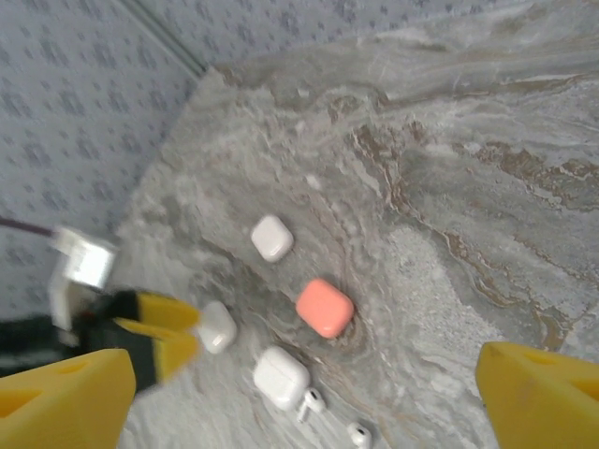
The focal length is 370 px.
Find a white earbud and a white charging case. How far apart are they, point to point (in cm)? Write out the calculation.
White earbud: at (313, 402), depth ≈ 32.6 cm
White charging case: at (282, 378), depth ≈ 34.3 cm
Gap across the image ≈ 3.2 cm
Depth gap = 34.3 - 32.6 = 1.7 cm
Straight-line distance = √(gap across the image² + depth gap²) = √(3.2² + 1.7²) = 3.6 cm
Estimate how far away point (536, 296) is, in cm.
27.8
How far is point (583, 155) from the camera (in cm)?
30.4
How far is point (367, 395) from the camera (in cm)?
31.4
